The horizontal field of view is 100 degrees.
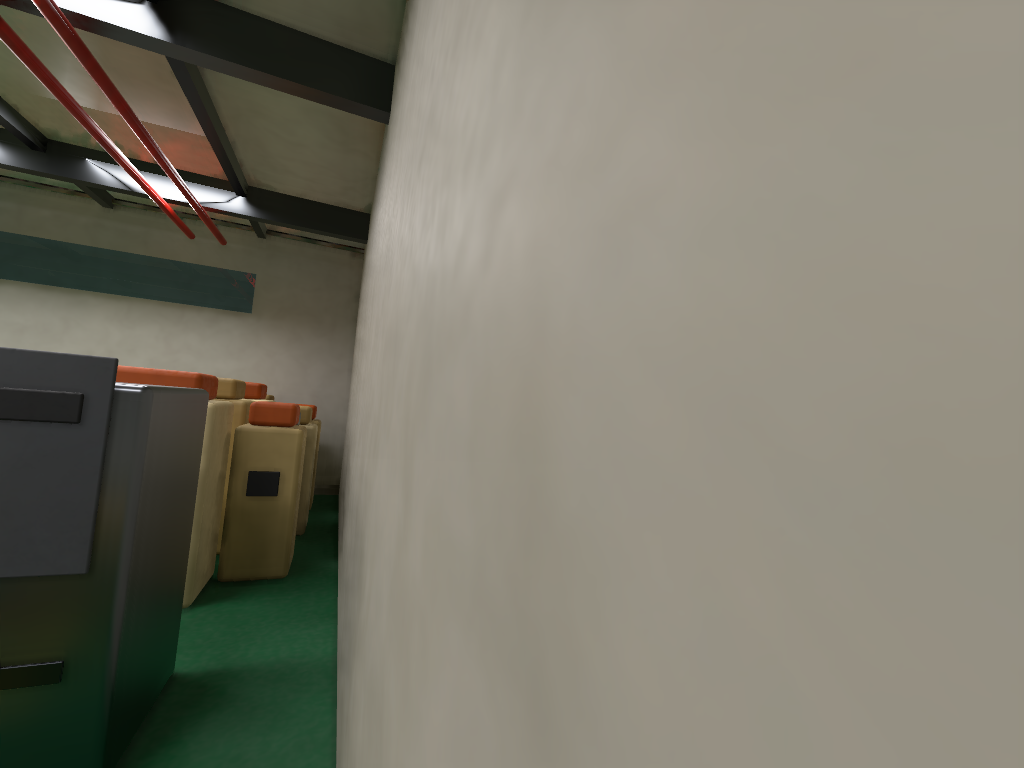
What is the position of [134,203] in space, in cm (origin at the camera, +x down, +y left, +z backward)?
(-272.2, 569.2, -648.8)

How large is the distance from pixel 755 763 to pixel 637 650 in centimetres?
6.7

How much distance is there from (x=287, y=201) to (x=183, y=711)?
5684mm

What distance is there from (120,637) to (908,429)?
2.558 m

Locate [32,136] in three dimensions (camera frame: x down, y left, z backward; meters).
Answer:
(-2.706, 5.243, -4.705)

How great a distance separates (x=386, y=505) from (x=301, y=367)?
688.1 cm

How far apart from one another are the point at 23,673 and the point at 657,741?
2.506m

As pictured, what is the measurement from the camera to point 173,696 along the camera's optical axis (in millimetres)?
2304

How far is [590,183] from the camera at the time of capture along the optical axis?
30.9 centimetres

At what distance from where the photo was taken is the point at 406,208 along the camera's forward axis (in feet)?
4.955

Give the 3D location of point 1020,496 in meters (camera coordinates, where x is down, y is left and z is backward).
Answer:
(0.027, -0.120, -0.102)

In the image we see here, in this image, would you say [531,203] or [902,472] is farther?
[531,203]

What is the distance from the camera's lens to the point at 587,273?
300mm

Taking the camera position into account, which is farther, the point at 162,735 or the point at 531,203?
the point at 162,735

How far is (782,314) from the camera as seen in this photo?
16.2cm

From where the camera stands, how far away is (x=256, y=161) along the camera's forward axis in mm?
5063

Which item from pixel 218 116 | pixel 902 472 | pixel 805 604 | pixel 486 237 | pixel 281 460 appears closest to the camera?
pixel 902 472

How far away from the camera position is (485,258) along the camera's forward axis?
538mm

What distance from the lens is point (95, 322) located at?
20.590 ft

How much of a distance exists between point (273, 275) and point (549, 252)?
805.7cm

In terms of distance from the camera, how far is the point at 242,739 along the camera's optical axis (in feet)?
6.751

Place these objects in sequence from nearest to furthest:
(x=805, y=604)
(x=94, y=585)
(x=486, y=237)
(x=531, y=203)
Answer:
(x=805, y=604)
(x=531, y=203)
(x=486, y=237)
(x=94, y=585)

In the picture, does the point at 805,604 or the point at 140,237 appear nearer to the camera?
the point at 805,604
